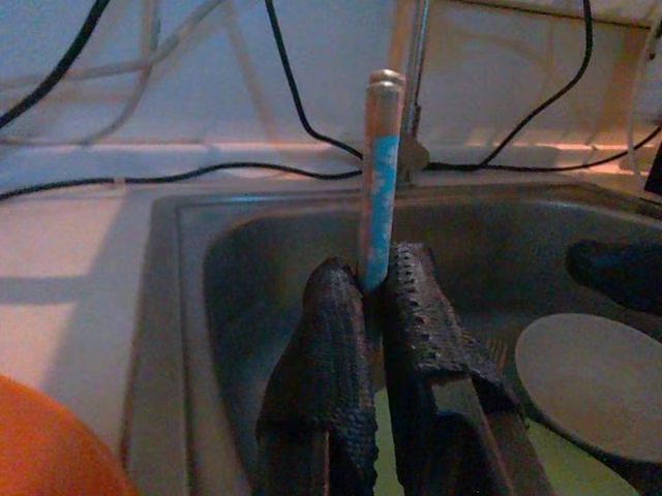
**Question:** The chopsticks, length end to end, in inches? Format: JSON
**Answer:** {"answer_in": 1.7}

